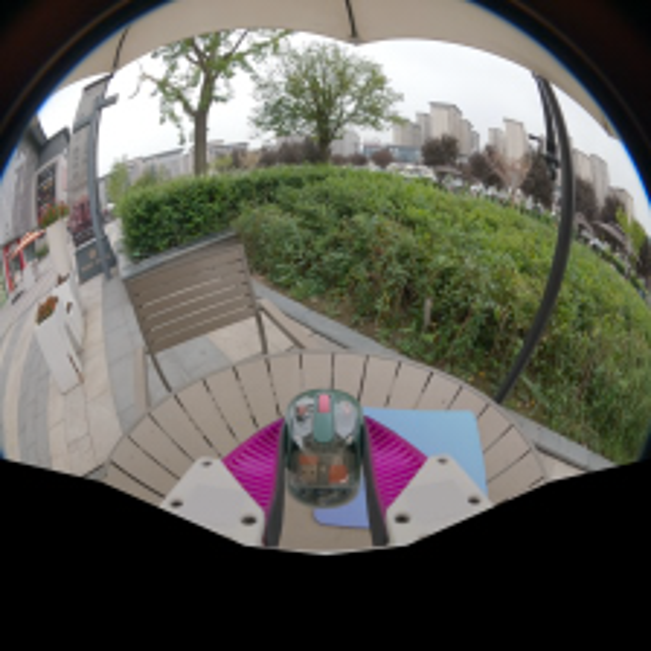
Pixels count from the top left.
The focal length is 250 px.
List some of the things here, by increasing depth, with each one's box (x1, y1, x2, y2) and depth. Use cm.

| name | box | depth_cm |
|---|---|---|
| blue mat | [314, 407, 488, 529] | 36.2 |
| brown slatted chair | [122, 232, 320, 410] | 81.8 |

